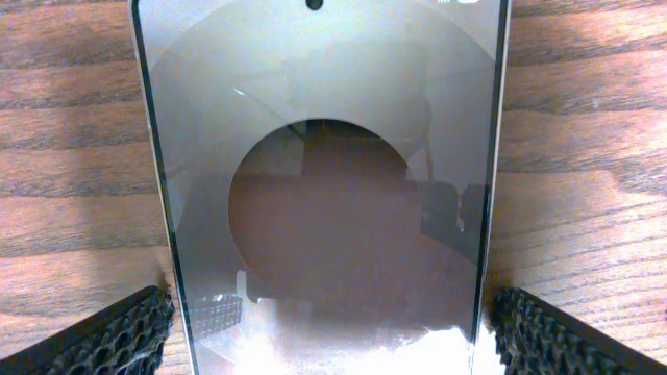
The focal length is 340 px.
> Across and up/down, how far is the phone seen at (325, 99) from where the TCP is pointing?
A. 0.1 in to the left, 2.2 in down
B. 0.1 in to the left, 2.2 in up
B
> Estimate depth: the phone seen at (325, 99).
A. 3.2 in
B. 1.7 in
A
